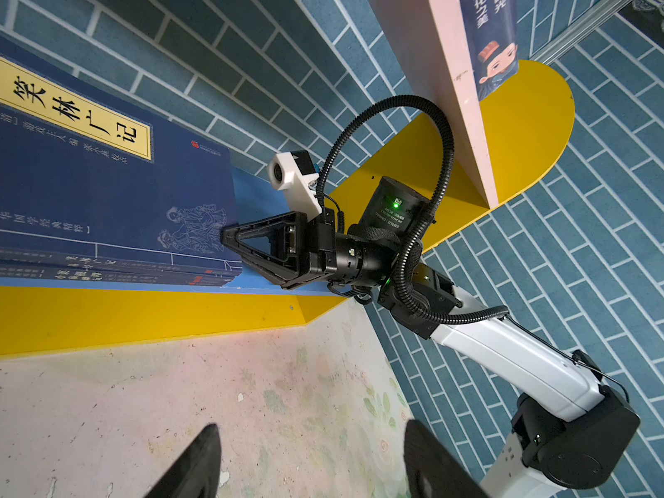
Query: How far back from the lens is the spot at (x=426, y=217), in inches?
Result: Somewhere near 11.4 inches.
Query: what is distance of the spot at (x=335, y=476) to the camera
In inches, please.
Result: About 17.7 inches from the camera.
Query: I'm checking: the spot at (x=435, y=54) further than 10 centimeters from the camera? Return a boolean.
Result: true
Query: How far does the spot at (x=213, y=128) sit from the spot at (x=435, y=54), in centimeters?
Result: My estimate is 44.2 centimeters.
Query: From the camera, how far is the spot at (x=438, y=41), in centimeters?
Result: I'd say 16.5 centimeters.
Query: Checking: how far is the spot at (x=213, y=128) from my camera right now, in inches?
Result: It's about 20.2 inches away.
